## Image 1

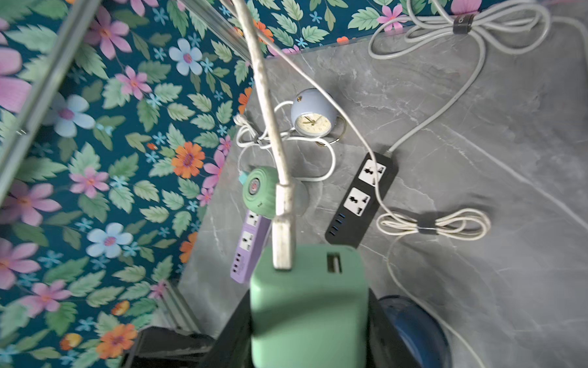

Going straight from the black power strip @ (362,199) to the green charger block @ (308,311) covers 0.293 meters.
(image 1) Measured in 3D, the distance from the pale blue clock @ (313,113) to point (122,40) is 0.500 meters.
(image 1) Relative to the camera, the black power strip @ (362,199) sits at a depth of 0.345 meters.
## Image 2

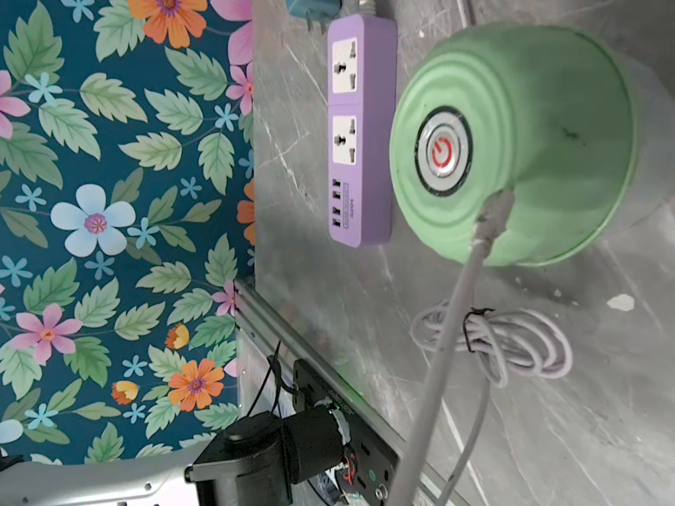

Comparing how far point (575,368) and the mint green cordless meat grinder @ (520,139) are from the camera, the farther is point (575,368).
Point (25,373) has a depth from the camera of 0.610 meters.
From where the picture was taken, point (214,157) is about 0.662 meters away.
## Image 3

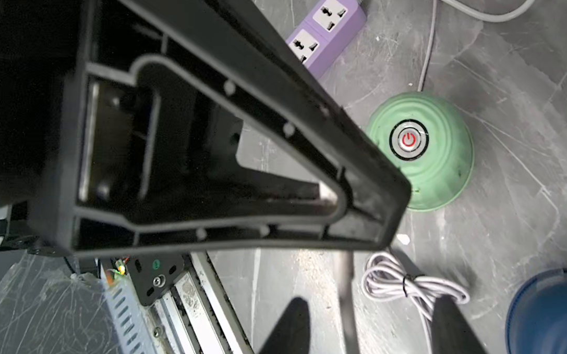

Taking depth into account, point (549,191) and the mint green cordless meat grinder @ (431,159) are 0.145 meters apart.
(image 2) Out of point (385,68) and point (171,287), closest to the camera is point (385,68).
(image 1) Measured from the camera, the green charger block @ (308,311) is 0.071 meters away.
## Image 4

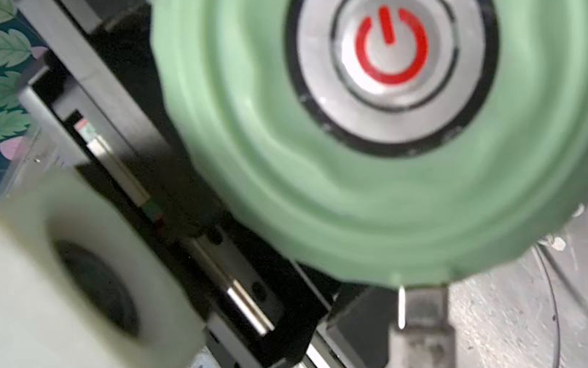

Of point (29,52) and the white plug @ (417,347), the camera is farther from point (29,52).
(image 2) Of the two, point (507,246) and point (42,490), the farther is point (42,490).
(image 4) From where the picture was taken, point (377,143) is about 0.068 meters away.
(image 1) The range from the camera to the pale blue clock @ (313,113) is 0.384 meters.
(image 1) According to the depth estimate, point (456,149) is 0.304 meters from the camera.
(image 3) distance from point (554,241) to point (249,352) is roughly 0.319 meters
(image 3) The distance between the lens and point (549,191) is 0.282 meters.
